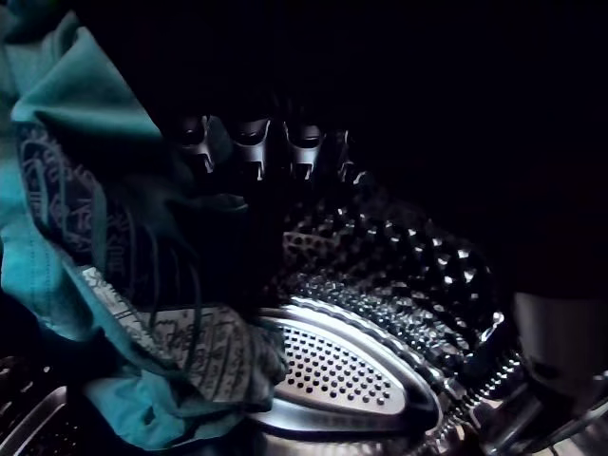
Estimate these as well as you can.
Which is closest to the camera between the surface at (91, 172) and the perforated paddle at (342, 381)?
The surface at (91, 172)
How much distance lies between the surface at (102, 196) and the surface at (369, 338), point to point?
43.7 cm
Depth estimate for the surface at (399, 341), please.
41.6 cm
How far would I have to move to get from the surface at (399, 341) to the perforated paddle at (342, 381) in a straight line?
13.1 cm
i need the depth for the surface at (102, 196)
11.9 cm
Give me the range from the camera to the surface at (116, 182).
12.3 cm
